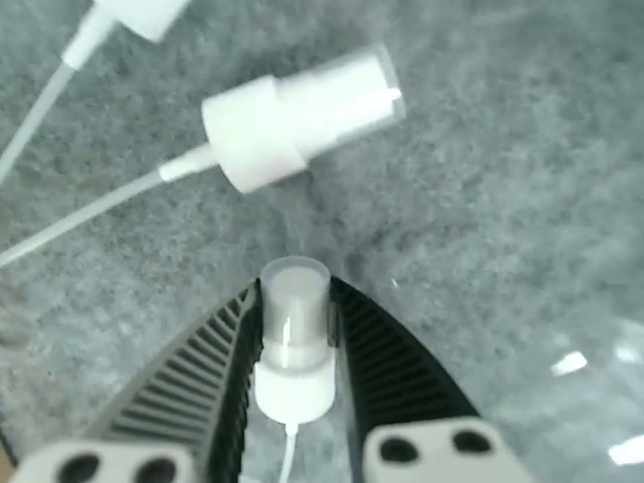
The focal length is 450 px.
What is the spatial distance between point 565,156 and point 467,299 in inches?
1.83

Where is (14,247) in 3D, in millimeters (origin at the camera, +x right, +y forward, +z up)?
(-89, 131, 1)

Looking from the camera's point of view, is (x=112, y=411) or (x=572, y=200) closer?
(x=112, y=411)

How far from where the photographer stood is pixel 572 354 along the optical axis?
0.141 metres

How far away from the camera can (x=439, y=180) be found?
11.9cm

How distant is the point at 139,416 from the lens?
8.5 centimetres

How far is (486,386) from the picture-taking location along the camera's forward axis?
146 millimetres

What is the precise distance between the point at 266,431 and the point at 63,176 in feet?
0.340

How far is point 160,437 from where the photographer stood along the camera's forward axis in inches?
3.15

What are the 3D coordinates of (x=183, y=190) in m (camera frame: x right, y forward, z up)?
(-0.037, 0.122, 0.016)

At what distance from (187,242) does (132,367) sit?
0.051m

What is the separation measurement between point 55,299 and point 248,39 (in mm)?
96

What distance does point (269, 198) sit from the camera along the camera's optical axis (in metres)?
0.122

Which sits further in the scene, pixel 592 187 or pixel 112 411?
pixel 592 187

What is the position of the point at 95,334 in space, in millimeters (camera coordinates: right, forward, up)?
(-72, 144, -27)

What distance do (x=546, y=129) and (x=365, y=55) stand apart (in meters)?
0.049

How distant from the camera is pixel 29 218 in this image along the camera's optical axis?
0.128 meters

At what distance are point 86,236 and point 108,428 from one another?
0.218ft

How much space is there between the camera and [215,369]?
9.6cm

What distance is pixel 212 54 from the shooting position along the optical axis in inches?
4.25

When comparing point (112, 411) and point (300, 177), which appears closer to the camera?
point (112, 411)
